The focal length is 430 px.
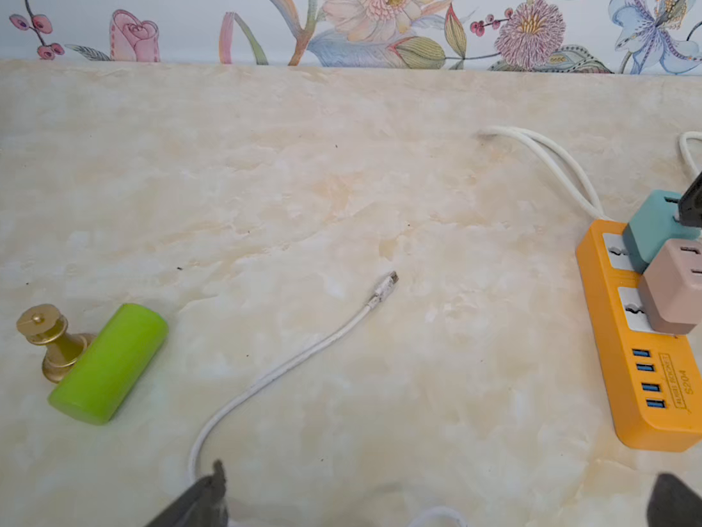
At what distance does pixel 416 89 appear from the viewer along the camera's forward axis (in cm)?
47.8

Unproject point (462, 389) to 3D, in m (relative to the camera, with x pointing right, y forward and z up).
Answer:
(0.073, 0.268, -0.075)

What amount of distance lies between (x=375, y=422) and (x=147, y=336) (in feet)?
0.453

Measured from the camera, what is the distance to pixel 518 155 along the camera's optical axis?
0.409 m

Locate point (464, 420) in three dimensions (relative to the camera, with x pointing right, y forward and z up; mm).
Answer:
(71, 257, -90)

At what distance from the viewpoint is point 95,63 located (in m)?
0.491

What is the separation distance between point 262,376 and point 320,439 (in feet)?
0.172

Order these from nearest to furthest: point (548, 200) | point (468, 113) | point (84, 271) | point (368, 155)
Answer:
point (84, 271) → point (548, 200) → point (368, 155) → point (468, 113)

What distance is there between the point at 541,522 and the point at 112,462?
23.0 centimetres

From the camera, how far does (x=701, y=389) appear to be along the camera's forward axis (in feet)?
0.735

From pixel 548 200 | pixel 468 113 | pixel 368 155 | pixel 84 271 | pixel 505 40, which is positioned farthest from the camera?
pixel 505 40

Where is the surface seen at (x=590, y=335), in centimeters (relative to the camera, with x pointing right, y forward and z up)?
(17.4, 28.4, -4.9)

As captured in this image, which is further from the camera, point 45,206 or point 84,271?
point 45,206

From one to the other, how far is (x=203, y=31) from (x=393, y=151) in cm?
25.3

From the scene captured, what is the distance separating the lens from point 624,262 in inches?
11.06

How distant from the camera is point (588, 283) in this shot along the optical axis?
0.298m

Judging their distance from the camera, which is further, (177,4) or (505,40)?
(505,40)

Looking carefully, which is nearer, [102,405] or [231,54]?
[102,405]

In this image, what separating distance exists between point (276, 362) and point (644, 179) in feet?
1.254

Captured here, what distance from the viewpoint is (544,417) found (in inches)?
10.00

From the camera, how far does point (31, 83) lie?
46.8 centimetres

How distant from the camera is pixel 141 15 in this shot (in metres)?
0.490

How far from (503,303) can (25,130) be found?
1.380 ft
